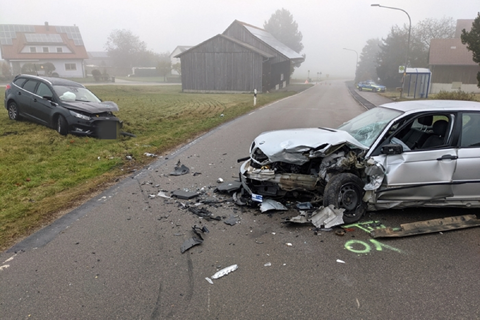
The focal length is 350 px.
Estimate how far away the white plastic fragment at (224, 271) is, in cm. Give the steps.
Edges: (211, 278), (238, 266)
Actual span ~ 31.7 cm
Span in the image = sqrt((238 - 211)**2 + (278 - 266)**2) = 30 px
Distance from the camera = focal length * actual span / span in the image = 350 * 31.7 / 30 = 369.8 cm
